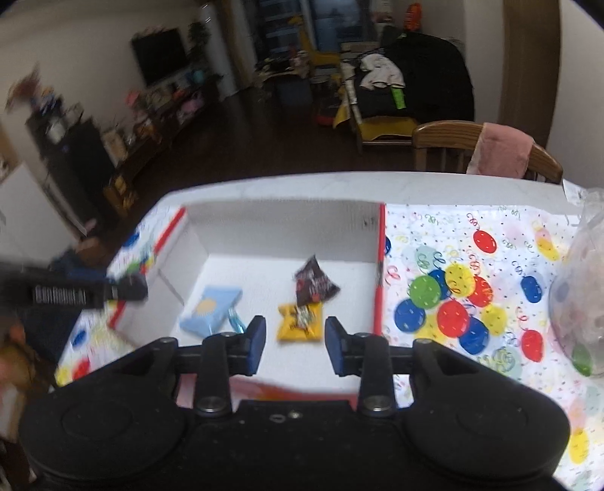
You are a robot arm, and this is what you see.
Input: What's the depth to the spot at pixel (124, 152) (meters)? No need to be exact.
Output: 2.2
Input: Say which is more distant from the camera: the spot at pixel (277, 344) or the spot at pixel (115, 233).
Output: spot at pixel (115, 233)
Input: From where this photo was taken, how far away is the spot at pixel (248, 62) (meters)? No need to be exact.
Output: 3.8
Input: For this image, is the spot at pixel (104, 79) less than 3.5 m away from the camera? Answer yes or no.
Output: yes
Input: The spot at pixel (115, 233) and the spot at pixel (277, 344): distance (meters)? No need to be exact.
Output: 2.2
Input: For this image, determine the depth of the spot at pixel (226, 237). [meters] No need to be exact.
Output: 0.4
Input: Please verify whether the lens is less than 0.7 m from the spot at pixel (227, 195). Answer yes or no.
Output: yes
